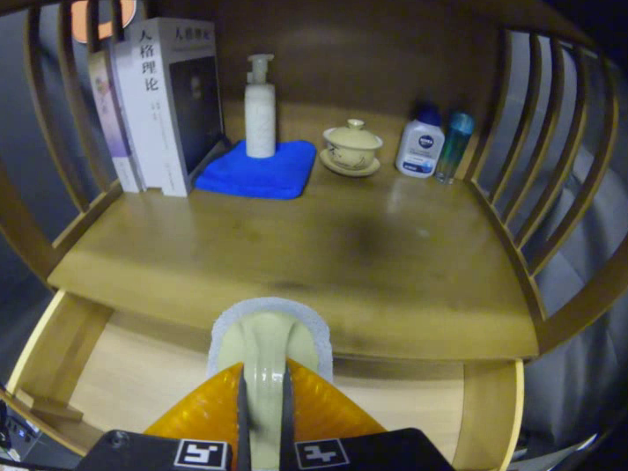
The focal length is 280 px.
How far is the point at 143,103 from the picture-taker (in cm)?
23.7

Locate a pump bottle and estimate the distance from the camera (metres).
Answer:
(261, 107), 0.362 metres

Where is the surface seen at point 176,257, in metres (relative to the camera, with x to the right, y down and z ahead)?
(-0.131, 0.023, 0.250)

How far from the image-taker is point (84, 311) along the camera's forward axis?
240mm

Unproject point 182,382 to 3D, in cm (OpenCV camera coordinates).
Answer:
(-14.0, 18.8, 25.0)

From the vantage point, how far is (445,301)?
0.791 feet

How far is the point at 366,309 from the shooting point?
0.227 meters

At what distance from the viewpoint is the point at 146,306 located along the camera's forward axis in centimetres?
20.1

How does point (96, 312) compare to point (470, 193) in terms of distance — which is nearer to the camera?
point (96, 312)

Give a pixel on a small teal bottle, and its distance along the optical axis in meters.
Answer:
[454, 147], 0.386 meters

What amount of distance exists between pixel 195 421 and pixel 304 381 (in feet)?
0.171

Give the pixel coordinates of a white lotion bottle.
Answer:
(419, 143)

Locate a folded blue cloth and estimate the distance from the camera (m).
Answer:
(255, 172), 0.353 m

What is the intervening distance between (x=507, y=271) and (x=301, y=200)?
0.915 feet

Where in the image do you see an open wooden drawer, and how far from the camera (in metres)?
(137, 371), 0.246 metres

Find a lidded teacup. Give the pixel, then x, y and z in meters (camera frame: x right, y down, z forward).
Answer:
(351,145), at (0.054, -0.137, 0.361)

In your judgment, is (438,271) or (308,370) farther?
(438,271)

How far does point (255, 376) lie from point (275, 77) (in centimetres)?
43.3

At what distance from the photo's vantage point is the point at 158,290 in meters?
0.216

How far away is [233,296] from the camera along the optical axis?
223 millimetres

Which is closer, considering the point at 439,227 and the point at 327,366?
the point at 327,366

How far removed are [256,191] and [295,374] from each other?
26.8 cm

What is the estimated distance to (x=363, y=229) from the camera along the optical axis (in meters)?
0.311
